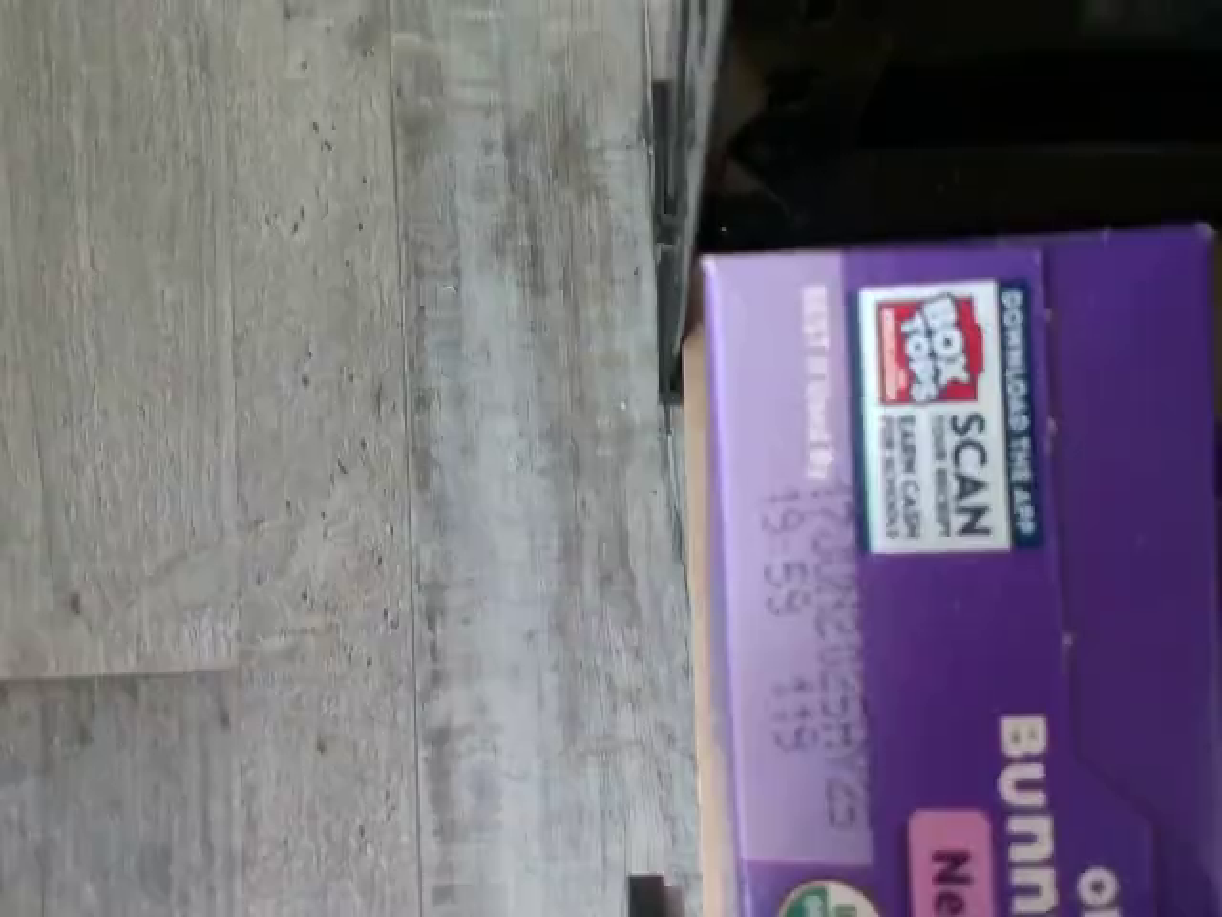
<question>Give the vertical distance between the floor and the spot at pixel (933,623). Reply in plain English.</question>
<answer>Measured up from the floor, the spot at pixel (933,623) is at 274 mm.</answer>
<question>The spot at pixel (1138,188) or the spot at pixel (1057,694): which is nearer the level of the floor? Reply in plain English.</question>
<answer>Of the spot at pixel (1138,188) and the spot at pixel (1057,694), the spot at pixel (1138,188) is lower.</answer>
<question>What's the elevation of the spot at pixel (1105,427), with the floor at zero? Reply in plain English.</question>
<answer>The spot at pixel (1105,427) is 276 mm above the floor.</answer>
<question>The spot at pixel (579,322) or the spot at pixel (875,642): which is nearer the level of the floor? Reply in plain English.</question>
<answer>Of the spot at pixel (579,322) and the spot at pixel (875,642), the spot at pixel (579,322) is lower.</answer>
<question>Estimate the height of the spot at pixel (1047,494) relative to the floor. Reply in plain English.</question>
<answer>Relative to the floor, the height of the spot at pixel (1047,494) is 276 mm.</answer>
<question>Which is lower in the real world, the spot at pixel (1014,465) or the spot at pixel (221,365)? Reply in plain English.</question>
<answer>The one that's lower is the spot at pixel (221,365).</answer>
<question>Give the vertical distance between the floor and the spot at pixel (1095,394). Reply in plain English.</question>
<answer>The spot at pixel (1095,394) is 276 mm above the floor.</answer>
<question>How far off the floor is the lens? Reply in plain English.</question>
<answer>The lens's height over the floor is 381 mm.</answer>
